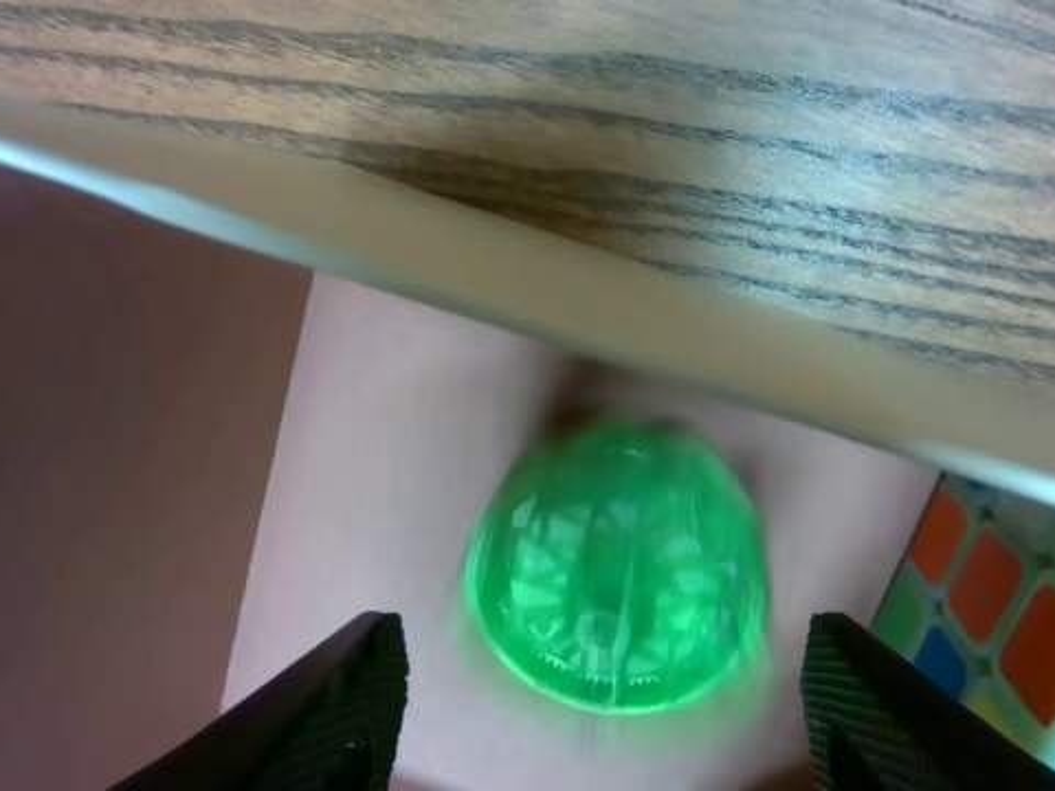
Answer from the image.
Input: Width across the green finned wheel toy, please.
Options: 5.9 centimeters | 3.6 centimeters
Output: 5.9 centimeters
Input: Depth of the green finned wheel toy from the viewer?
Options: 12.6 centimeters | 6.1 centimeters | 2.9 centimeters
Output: 12.6 centimeters
